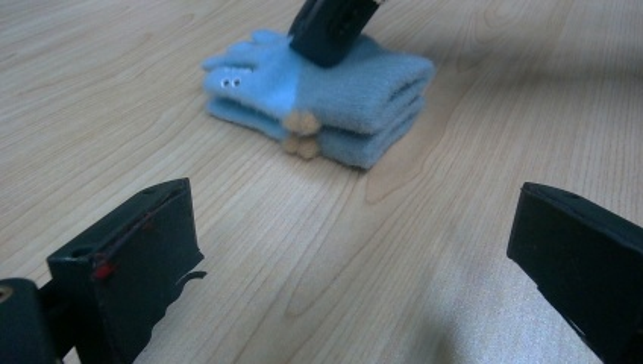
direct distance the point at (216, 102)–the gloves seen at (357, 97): 0.084 meters
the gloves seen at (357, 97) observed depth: 0.146 meters
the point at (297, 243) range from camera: 0.134 meters
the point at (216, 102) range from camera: 0.183 meters
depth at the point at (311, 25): 0.156 meters
